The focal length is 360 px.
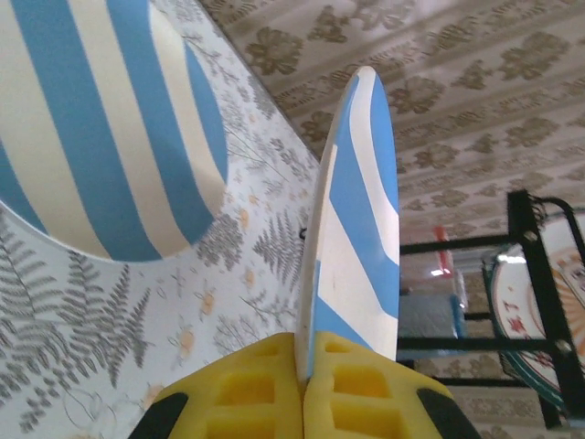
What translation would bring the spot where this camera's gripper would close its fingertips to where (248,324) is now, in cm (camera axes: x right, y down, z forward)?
(-4.5, 6.1, 23.2)

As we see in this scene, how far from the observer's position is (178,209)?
0.870ft

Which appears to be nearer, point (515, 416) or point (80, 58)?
point (80, 58)

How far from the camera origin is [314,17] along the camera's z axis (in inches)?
15.42

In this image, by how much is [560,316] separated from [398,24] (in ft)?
1.08

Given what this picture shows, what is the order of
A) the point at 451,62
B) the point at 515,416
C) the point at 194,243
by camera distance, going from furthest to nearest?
the point at 515,416, the point at 451,62, the point at 194,243

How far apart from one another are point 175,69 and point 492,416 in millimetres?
874

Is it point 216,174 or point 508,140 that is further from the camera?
point 508,140

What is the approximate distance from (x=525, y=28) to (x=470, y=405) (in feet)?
2.42

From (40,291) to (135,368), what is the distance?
0.07m

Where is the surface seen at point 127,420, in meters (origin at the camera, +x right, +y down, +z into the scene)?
(-0.099, 0.118, 0.208)

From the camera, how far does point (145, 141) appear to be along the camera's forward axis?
25.0cm

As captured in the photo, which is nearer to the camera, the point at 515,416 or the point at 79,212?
the point at 79,212

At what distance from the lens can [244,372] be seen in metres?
0.07

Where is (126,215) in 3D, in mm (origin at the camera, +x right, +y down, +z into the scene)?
(-108, -3, 226)

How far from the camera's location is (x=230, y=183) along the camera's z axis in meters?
0.34

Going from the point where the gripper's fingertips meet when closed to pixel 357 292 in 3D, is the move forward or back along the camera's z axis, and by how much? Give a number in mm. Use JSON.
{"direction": "forward", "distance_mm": 65}

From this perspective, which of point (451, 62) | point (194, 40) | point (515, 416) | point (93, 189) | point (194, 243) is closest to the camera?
point (93, 189)

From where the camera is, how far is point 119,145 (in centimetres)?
23.1

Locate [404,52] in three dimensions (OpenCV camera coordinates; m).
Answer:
(0.130, -0.199, 0.421)

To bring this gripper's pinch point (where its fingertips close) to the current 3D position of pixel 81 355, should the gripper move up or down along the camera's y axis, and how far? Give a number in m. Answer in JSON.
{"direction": "down", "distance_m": 0.039}

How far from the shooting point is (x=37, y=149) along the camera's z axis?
187 millimetres

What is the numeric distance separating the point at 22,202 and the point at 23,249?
0.02 m

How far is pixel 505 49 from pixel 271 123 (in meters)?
0.29

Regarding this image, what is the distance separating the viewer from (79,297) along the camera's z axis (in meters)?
0.20

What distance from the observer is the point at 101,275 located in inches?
8.29

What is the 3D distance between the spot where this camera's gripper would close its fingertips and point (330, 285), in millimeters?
34
